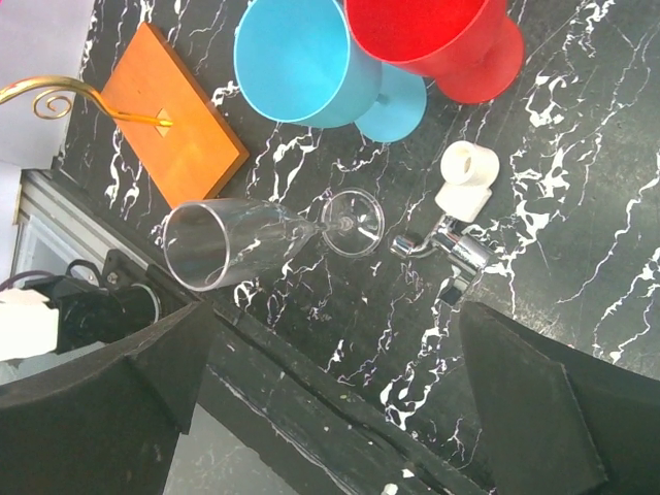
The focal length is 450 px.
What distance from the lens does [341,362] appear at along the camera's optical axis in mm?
470

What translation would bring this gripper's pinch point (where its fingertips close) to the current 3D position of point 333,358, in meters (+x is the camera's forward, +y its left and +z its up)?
(0.325, -0.002, -0.097)

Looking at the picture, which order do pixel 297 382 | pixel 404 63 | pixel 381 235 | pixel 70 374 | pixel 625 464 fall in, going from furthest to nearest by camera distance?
pixel 297 382
pixel 381 235
pixel 404 63
pixel 70 374
pixel 625 464

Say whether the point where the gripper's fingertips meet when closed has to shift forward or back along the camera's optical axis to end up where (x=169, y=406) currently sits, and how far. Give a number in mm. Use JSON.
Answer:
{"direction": "back", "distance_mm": 38}

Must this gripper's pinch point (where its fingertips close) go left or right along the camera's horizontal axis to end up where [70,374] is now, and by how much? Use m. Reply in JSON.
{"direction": "left", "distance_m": 0.051}

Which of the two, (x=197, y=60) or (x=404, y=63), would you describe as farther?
(x=197, y=60)

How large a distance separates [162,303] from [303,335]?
0.690 feet

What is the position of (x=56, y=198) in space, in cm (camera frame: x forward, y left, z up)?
(68.2, 41.3, 7.4)

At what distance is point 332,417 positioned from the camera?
19.12 inches

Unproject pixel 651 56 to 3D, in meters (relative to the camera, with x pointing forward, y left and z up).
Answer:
(0.316, -0.233, 0.139)

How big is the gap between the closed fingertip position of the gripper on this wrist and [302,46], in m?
0.243

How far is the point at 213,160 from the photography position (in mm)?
495

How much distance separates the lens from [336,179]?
44.9 centimetres

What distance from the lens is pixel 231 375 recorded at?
55.0 centimetres

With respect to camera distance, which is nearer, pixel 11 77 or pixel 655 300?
pixel 655 300

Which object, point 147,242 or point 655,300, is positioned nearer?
point 655,300

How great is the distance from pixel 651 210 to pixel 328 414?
0.359 m

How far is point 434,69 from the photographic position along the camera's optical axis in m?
0.256

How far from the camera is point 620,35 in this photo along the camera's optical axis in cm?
32.3

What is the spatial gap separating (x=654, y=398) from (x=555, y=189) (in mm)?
330

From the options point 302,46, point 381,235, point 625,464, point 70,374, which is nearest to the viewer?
point 625,464

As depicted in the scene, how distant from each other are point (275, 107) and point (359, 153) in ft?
0.495

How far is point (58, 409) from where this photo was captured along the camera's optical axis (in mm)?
69

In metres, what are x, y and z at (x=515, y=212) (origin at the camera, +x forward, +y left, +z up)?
(0.372, -0.156, 0.029)

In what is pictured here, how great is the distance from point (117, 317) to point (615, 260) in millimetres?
503

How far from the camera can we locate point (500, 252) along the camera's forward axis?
0.381 m

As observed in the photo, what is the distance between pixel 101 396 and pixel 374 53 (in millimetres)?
226
